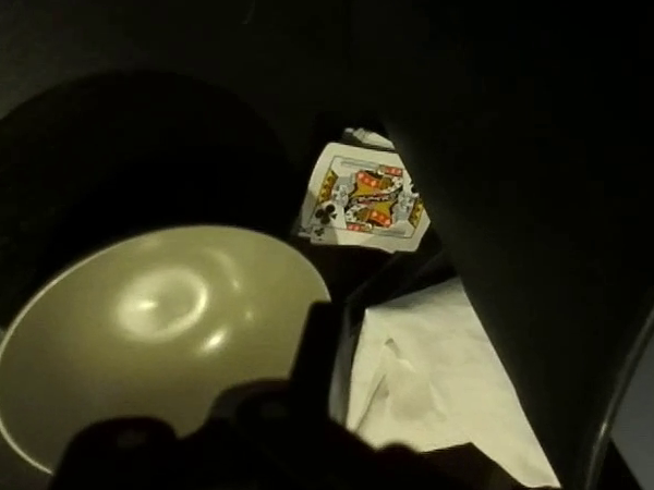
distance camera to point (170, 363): 467 mm
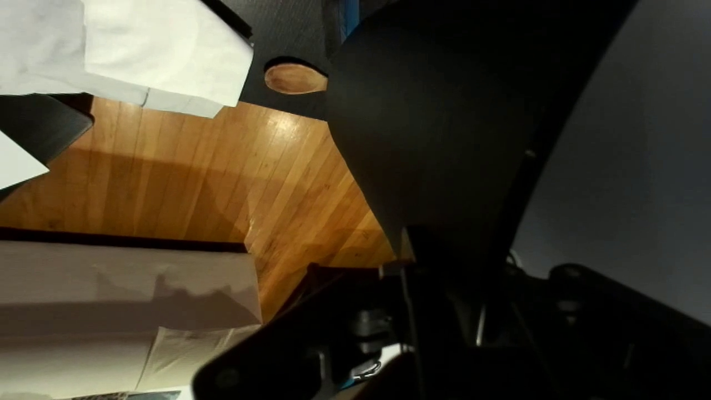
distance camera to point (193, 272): 1693 mm
